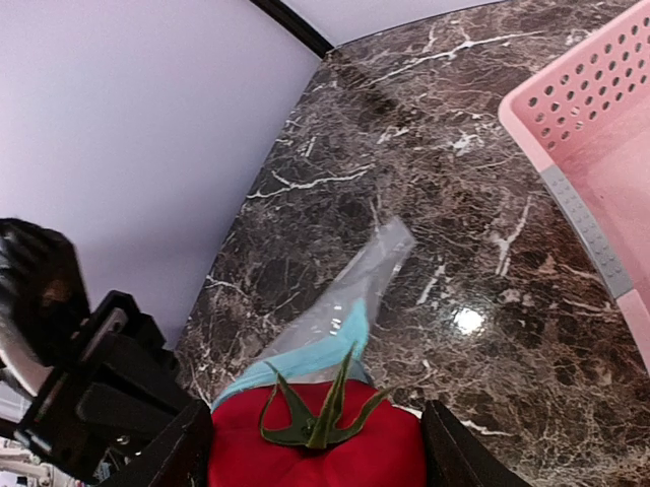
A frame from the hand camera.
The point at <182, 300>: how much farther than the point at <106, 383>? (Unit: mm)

498

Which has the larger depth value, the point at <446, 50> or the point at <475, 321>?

point at <446, 50>

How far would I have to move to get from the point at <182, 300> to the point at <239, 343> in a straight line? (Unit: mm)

240

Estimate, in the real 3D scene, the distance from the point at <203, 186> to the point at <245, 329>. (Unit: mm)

296

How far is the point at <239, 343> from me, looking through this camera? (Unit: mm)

446

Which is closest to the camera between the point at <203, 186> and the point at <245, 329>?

point at <245, 329>

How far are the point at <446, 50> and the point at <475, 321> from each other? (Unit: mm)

340

